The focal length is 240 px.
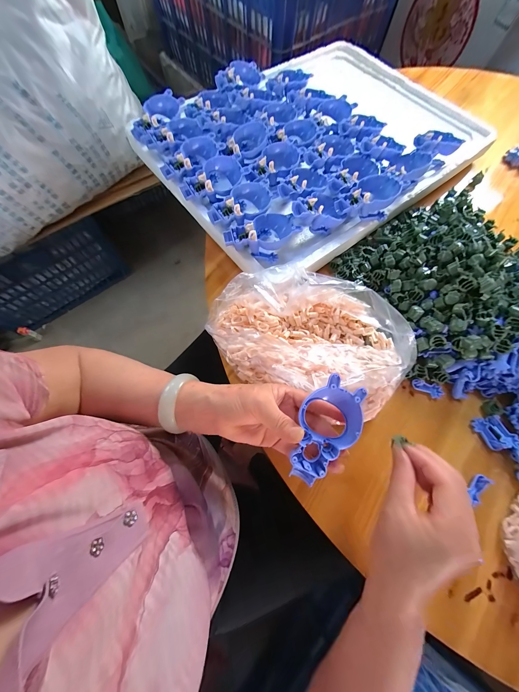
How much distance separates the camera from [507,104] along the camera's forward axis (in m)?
0.57

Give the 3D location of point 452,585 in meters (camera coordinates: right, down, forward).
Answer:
(0.205, 0.254, 0.251)

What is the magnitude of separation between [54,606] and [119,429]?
125 millimetres

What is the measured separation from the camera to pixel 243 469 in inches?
30.98

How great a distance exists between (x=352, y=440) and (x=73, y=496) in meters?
0.23

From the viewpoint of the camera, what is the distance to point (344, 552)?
0.823ft

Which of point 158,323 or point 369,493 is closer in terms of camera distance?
point 369,493

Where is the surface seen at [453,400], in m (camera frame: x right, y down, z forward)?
(0.259, 0.073, 0.315)

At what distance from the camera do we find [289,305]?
0.32m

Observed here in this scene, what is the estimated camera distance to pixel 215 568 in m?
0.29

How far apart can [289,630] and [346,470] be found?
809mm

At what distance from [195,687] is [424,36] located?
2082 mm

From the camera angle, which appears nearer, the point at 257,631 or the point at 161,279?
the point at 257,631

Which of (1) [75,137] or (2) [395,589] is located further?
(1) [75,137]

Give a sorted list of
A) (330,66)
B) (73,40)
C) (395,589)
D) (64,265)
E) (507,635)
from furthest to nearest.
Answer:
1. (64,265)
2. (73,40)
3. (330,66)
4. (507,635)
5. (395,589)

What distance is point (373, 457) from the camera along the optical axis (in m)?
0.28

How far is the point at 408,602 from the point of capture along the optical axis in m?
0.18

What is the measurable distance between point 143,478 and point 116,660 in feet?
0.35

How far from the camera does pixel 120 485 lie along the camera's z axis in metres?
0.21

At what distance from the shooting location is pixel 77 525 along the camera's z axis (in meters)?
0.17

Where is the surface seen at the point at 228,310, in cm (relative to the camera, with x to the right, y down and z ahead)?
(-4.2, -4.8, 31.7)

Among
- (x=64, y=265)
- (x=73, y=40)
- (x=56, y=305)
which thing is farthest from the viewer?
(x=56, y=305)

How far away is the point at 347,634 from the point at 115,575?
0.704 ft
